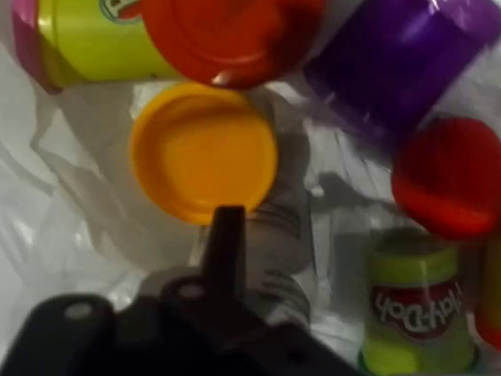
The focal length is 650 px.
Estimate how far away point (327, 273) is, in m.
0.285
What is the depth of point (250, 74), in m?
0.157
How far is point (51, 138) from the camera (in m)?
0.213
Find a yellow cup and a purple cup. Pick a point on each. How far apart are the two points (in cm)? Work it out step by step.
Yellow cup: at (81, 41), depth ~ 22.3 cm
Purple cup: at (427, 21), depth ~ 21.1 cm
Difference across the image ~ 11.6 cm
Depth difference = 22.3 - 21.1 = 1.2 cm
Total distance = sqrt(difference across the image**2 + depth difference**2) = sqrt(11.6**2 + 1.2**2) = 11.7 cm
